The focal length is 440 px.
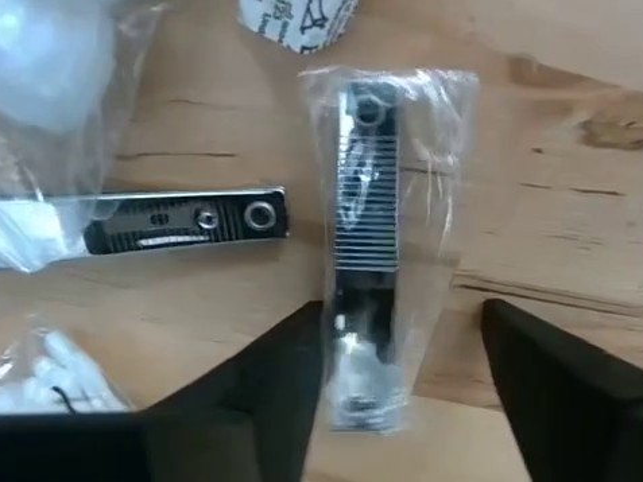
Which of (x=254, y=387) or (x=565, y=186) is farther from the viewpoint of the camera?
(x=565, y=186)

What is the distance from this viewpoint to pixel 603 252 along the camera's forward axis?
92mm

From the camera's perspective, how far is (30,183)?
8.7 cm

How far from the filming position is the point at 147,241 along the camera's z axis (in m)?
0.096

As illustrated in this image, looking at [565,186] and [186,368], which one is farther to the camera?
[186,368]

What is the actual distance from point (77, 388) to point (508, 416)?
0.101m

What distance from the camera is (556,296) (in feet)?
0.320

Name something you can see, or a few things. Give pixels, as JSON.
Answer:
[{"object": "clear wrapper", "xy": [368, 248]}]

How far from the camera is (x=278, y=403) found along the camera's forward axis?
6.8 centimetres

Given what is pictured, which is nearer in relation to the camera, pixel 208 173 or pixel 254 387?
pixel 254 387

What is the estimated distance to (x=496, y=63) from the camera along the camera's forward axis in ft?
0.259

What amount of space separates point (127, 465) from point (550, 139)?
3.41 inches

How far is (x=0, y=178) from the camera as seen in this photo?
8.6 cm

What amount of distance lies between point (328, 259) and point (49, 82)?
0.059 m

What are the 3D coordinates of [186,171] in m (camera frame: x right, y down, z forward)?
(-0.028, -0.014, 0.094)

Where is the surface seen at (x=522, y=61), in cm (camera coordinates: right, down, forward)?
(3.8, -3.4, 7.8)

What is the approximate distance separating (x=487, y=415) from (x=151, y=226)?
0.096m

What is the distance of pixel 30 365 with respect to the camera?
0.116 metres
